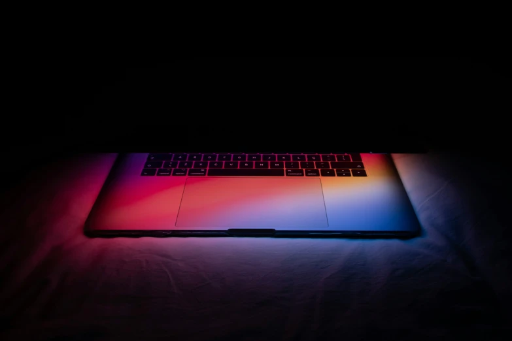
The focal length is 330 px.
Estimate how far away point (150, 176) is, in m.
0.39
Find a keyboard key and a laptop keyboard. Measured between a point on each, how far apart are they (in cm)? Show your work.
Keyboard key: pixel (245, 172), depth ~ 39.7 cm
Laptop keyboard: pixel (252, 164), depth ~ 40.5 cm
Offset in the image plane ~ 1.3 cm
Depth offset = 40.5 - 39.7 = 0.8 cm
Straight-line distance = sqrt(offset in the image plane**2 + depth offset**2) = sqrt(1.3**2 + 0.8**2) = 1.5 cm
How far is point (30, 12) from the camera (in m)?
0.34
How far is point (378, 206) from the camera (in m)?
0.36
